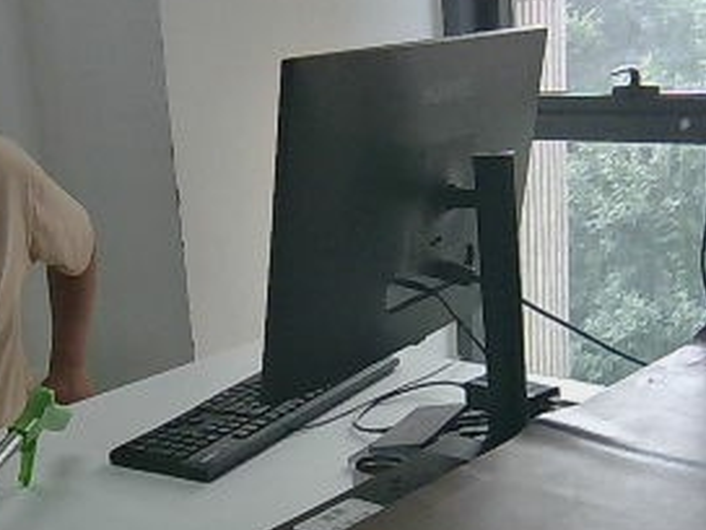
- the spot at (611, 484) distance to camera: 99.1 cm
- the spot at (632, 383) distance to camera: 123.9 cm
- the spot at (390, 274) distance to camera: 122.2 cm
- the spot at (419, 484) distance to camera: 110.0 cm
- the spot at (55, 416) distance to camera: 130.2 cm
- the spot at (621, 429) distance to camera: 110.9 cm
